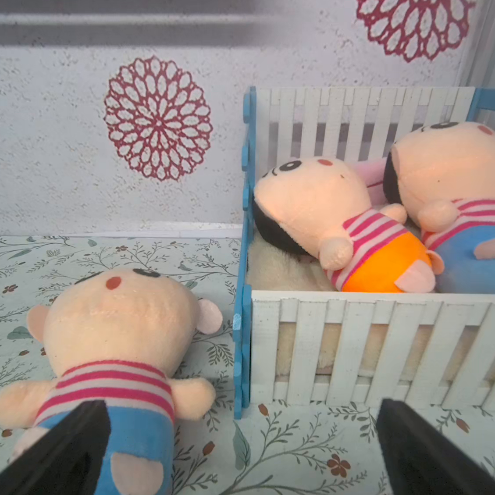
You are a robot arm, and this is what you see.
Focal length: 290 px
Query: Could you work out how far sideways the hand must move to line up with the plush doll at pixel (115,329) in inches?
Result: left: 3.4
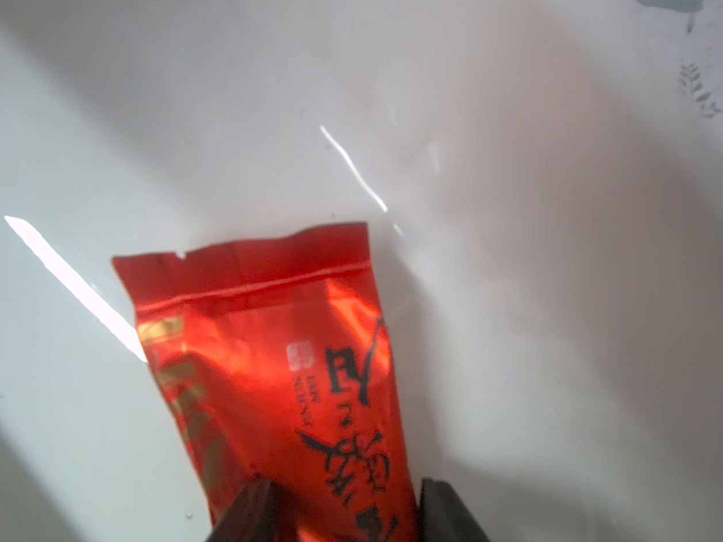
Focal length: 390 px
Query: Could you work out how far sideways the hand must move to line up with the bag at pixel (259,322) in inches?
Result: left: 0.8
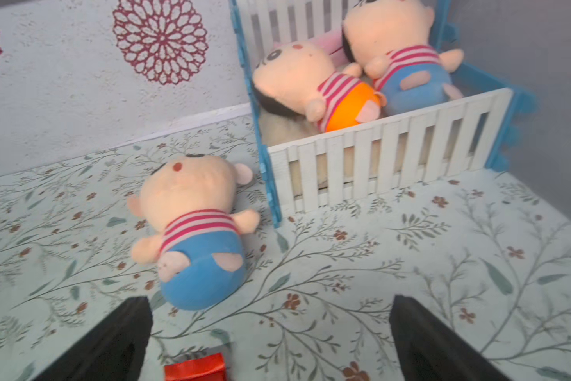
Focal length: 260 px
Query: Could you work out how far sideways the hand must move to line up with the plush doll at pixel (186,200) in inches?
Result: left: 3.6
